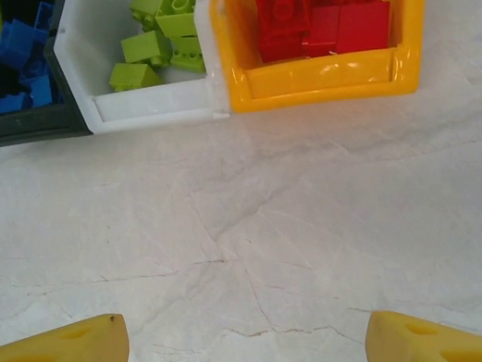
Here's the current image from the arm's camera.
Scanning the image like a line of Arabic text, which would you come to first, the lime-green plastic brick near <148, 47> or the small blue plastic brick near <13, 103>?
the lime-green plastic brick

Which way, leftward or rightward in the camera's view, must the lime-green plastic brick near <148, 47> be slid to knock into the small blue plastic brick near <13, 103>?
leftward

